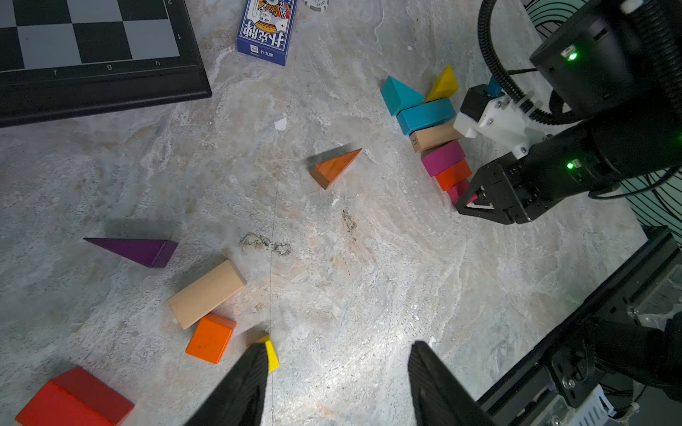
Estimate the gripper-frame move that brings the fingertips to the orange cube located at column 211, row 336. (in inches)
It's 4.3 in left, 3.7 in down and 3.2 in forward in the gripper's frame.
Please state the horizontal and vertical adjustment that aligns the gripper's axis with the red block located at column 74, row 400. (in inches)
In gripper coordinates, pointing the fingers straight at the red block located at column 74, row 400 calls for a shift of 7.8 in left and 4.3 in down.
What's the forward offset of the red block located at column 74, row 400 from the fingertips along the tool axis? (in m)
0.039 m ahead.
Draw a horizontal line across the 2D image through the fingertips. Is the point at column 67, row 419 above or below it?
The point at column 67, row 419 appears below the fingertips in the 2D image.
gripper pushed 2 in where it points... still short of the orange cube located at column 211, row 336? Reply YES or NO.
YES.
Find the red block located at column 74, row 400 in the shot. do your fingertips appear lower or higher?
The fingertips are higher in the shot.
